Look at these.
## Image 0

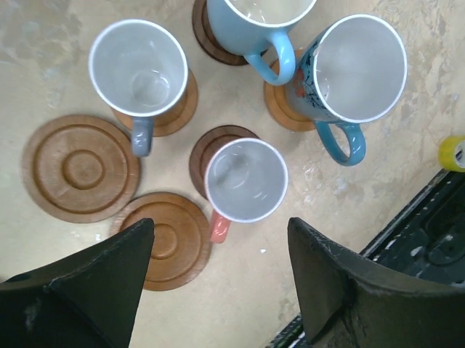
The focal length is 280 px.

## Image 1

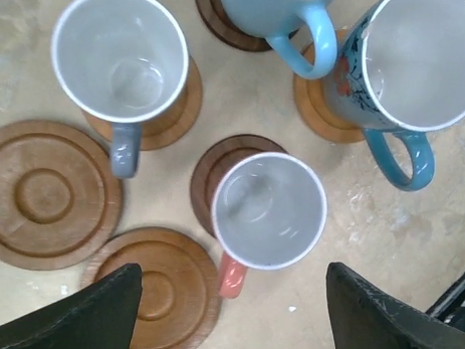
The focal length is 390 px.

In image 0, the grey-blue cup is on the left.
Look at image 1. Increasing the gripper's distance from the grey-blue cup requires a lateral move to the right.
